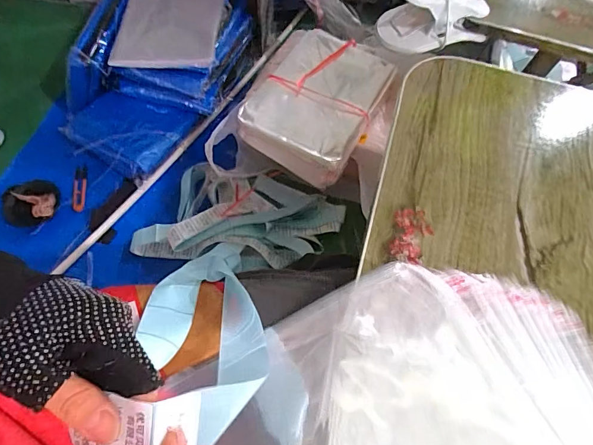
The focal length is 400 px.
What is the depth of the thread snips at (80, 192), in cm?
88.8
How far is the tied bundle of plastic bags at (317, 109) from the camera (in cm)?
86.8
